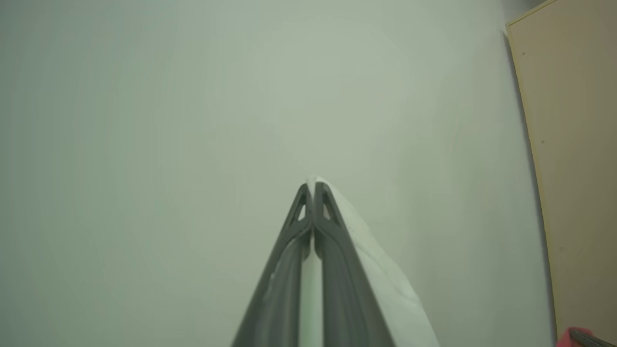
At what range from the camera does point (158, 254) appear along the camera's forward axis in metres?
0.349

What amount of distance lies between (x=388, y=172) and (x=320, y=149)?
193 mm

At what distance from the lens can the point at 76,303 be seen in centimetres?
29.1

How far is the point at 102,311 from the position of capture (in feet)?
0.992

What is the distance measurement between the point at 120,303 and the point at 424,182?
676 mm

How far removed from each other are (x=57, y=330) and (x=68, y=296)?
43mm

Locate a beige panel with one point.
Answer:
[569,169]

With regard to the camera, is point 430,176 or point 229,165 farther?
point 430,176

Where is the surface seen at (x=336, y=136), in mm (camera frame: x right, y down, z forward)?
(64, -102, 517)

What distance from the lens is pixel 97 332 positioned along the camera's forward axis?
294mm

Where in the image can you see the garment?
(385, 280)

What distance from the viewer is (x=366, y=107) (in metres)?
0.565

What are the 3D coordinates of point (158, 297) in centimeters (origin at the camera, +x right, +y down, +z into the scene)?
(-21.9, 16.9, 33.5)

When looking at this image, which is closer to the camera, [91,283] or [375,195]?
[91,283]

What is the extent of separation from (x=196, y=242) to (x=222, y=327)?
143 millimetres

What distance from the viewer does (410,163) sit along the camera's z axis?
612 millimetres

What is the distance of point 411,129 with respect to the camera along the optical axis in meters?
0.628

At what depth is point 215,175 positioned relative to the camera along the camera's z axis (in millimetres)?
407

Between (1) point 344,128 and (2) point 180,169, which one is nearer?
(2) point 180,169
